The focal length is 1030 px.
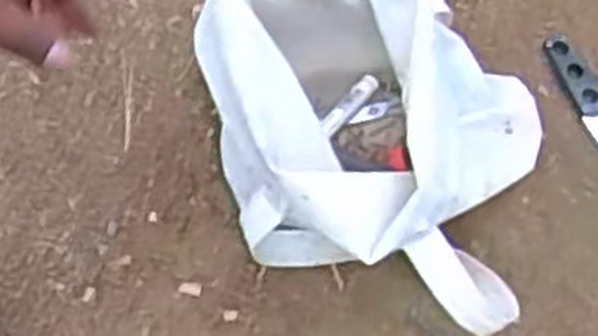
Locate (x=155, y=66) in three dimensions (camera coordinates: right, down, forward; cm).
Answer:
(-12.4, -8.8, 88.8)

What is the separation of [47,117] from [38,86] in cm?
2.8

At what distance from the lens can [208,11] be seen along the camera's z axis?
749mm

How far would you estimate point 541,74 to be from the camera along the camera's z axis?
0.883 metres

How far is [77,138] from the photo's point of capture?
86.3 cm

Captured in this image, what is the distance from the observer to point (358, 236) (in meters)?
0.700

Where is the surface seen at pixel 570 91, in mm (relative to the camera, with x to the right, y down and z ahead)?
(234, -66, 871)

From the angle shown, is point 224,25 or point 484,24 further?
point 484,24

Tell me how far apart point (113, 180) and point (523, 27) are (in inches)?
15.02

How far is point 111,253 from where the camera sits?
833 mm

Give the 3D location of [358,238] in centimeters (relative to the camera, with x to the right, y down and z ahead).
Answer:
(4.0, 4.7, 70.0)

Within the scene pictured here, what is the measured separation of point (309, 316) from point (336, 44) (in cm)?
21.6

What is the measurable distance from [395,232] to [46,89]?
34.4 centimetres

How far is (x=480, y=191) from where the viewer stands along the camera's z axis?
2.477 feet

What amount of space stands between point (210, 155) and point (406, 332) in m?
0.220

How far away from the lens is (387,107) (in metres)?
0.863

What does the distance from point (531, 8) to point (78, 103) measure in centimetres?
40.6

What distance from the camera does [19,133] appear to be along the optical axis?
0.858m

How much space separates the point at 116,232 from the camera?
840mm

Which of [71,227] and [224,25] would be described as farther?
[71,227]
